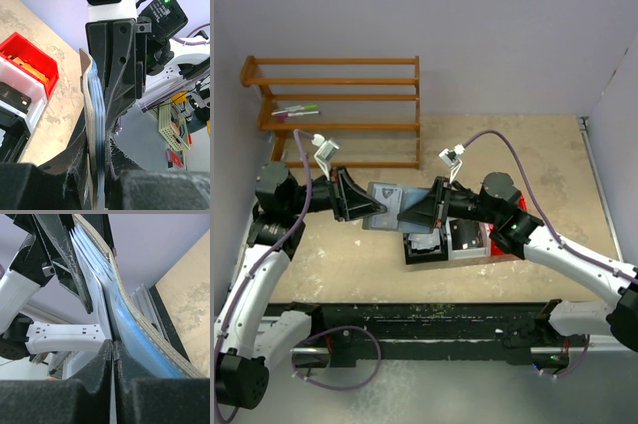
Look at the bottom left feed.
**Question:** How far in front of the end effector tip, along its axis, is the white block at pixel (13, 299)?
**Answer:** 16.8 centimetres.

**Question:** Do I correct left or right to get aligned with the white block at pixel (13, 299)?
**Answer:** Left.

